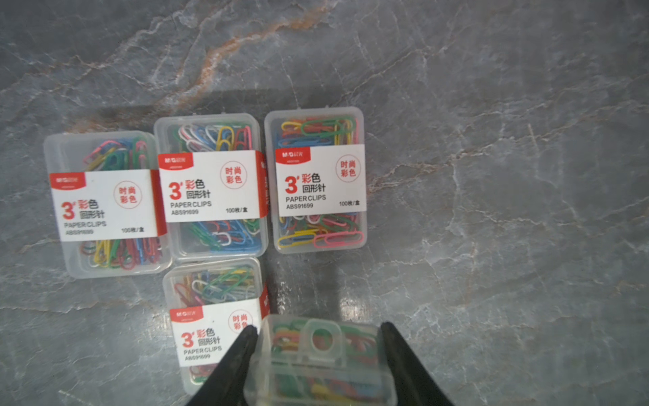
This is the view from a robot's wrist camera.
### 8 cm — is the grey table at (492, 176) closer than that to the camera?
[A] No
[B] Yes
A

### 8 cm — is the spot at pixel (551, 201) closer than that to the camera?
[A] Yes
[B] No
B

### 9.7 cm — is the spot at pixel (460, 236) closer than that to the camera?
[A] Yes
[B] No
B

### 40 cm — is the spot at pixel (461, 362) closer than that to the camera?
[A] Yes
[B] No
A

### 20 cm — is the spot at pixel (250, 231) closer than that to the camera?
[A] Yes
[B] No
A

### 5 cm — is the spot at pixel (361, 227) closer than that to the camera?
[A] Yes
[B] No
B

